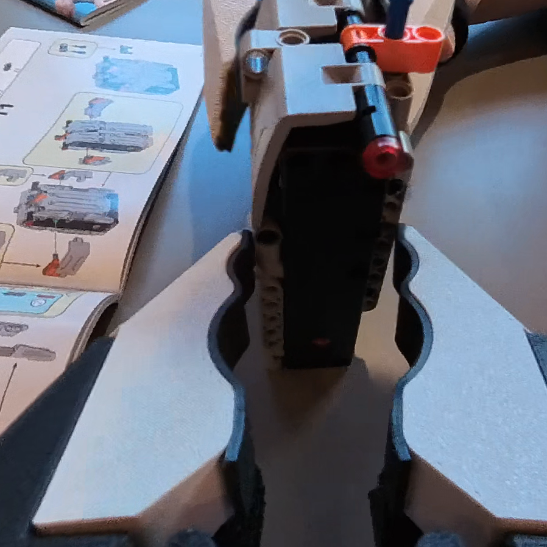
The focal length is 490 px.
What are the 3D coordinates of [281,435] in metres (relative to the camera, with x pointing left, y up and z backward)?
(-0.004, -0.056, -0.170)

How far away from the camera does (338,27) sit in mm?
117

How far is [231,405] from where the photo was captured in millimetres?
80

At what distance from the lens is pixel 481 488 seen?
6.3 cm

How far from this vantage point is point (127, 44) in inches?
12.23

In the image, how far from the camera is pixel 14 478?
73mm

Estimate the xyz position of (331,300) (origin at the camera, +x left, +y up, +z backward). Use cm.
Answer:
(-1.8, -0.8, -14.0)

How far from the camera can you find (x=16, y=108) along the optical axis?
0.903 ft

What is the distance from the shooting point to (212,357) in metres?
0.090

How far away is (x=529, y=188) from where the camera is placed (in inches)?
9.30

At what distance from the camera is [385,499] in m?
0.154
